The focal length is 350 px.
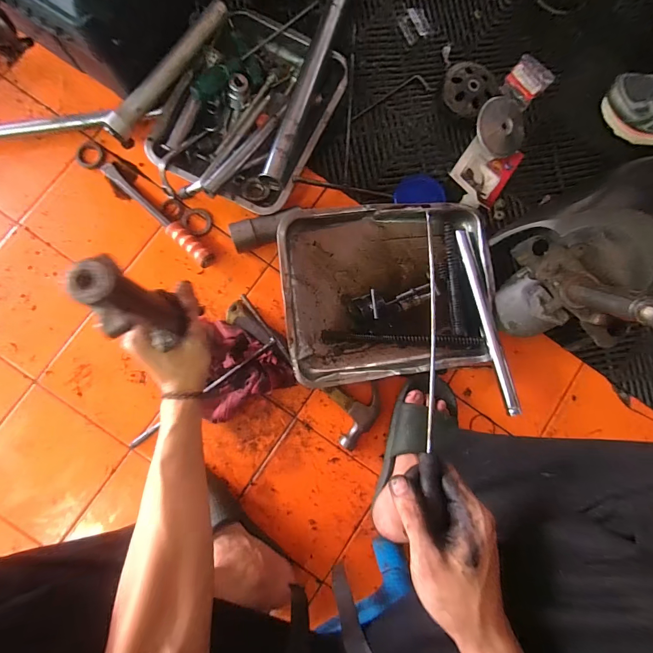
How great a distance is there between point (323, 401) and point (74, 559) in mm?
396

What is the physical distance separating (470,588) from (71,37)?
2.669ft

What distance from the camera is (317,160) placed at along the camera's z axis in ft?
2.251

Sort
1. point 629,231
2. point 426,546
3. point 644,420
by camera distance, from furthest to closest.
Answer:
point 644,420 > point 629,231 > point 426,546

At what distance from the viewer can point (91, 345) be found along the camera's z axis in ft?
2.015

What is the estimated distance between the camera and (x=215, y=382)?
1.969 ft

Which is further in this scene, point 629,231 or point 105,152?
point 105,152

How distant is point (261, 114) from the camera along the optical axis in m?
0.650

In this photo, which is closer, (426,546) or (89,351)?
(426,546)

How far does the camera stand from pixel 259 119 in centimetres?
64.6

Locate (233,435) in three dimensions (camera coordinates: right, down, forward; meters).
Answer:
(-0.163, 0.192, 0.615)

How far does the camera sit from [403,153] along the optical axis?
2.296 ft

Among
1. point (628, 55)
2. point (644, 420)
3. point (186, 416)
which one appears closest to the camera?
point (186, 416)

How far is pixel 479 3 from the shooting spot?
738mm

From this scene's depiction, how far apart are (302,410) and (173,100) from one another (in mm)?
604

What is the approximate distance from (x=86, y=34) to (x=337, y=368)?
24.47 inches

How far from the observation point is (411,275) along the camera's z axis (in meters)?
0.661

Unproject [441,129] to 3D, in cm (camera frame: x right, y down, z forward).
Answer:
(23.2, -39.8, 70.9)

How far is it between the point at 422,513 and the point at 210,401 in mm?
432

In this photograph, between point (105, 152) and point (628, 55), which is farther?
point (628, 55)

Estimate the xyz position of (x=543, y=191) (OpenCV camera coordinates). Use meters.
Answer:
(0.467, -0.290, 0.754)

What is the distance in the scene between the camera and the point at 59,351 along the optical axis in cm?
61.6

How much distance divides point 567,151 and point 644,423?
0.564 m
